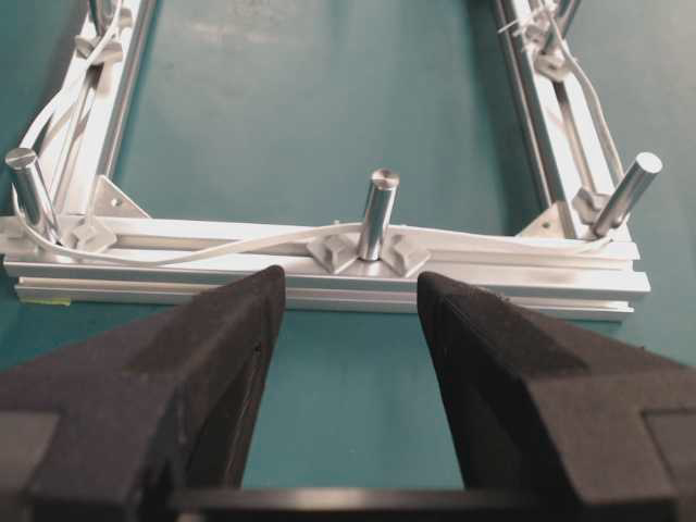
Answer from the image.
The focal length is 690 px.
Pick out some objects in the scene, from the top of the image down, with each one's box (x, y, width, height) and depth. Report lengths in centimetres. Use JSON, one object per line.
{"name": "aluminum profile frame", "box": [4, 0, 646, 321], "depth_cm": 39.8}
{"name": "white cable", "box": [547, 11, 77, 172], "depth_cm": 42.7}
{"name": "silver metal peg", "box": [5, 148, 55, 95], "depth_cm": 27.8}
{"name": "silver metal peg", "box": [593, 152, 69, 85], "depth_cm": 31.8}
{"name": "silver metal peg", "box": [358, 169, 41, 92], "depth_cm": 29.4}
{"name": "white cable", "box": [389, 225, 224, 31], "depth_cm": 34.7}

